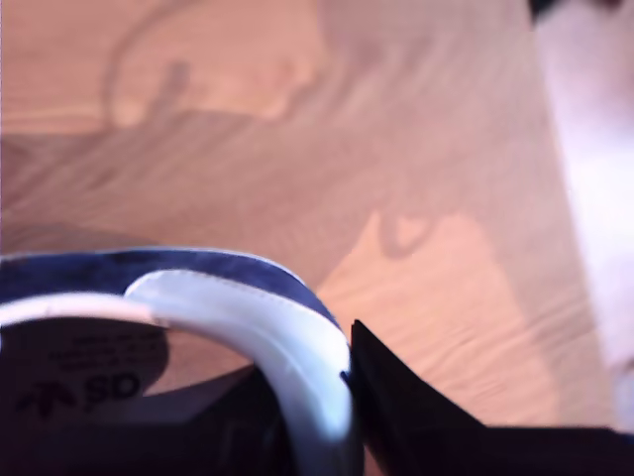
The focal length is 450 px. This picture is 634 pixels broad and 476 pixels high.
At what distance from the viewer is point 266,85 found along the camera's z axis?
0.221 meters

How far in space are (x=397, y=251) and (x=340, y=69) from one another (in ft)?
0.323

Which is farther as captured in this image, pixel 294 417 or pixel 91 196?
pixel 91 196

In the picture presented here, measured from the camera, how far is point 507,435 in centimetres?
5.6

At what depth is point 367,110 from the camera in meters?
0.231

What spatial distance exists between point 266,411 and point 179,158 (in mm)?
164

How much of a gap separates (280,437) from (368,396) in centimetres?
2.0

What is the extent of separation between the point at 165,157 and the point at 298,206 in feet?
0.225

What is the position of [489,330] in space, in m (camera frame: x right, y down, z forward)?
(0.096, 0.053, 0.260)

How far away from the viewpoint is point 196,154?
0.220 metres

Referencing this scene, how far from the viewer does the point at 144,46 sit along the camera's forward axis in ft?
0.686

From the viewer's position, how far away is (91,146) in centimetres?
21.1

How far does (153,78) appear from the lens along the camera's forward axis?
0.212 meters

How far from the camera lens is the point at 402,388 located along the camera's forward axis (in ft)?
0.299

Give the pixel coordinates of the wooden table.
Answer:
(397, 148)

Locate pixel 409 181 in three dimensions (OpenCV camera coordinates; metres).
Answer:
(0.046, -0.030, 0.240)

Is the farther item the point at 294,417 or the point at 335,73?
the point at 335,73
